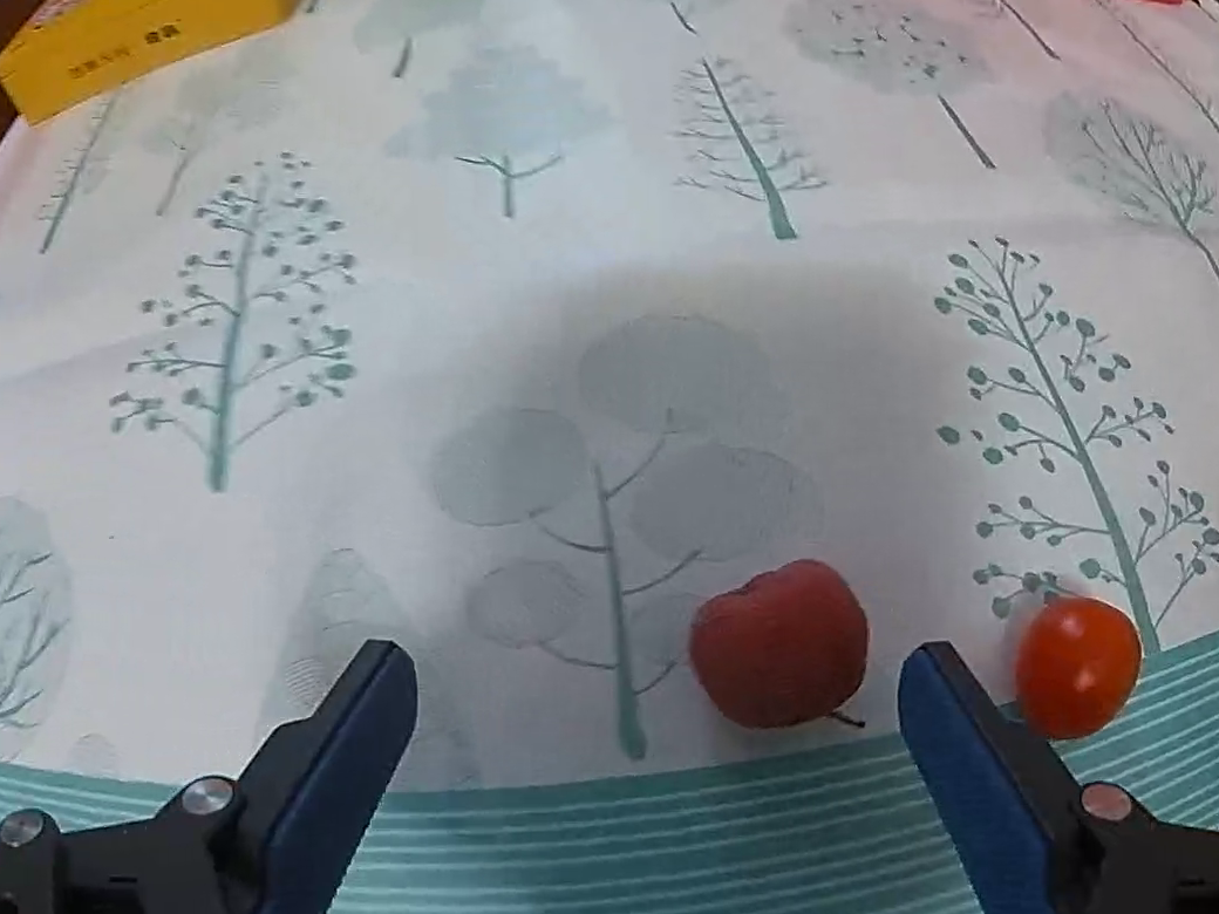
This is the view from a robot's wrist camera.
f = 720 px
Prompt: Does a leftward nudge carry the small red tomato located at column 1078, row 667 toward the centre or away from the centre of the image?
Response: toward the centre

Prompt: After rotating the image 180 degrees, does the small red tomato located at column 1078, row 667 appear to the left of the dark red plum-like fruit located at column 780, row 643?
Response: yes

